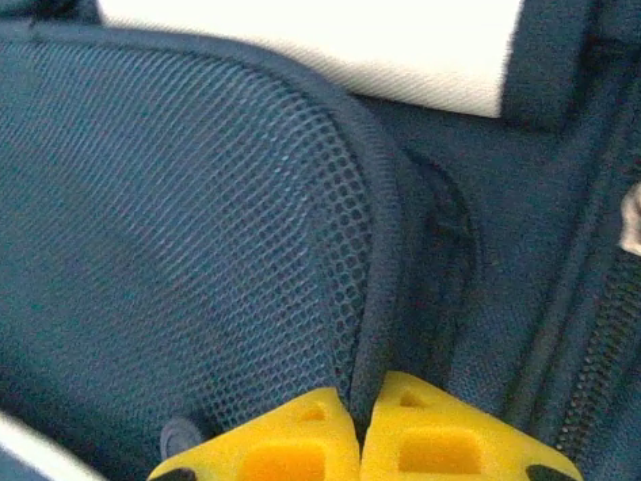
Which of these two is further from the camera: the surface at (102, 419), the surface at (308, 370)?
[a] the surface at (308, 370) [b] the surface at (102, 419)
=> b
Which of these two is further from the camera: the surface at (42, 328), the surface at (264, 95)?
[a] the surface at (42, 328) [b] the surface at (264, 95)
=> a
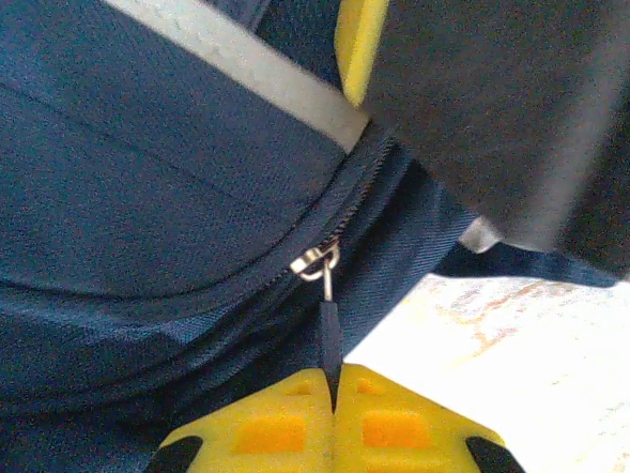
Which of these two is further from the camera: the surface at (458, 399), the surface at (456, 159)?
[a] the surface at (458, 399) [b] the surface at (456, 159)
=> a
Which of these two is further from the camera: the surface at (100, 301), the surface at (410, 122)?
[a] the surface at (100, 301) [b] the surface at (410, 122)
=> a
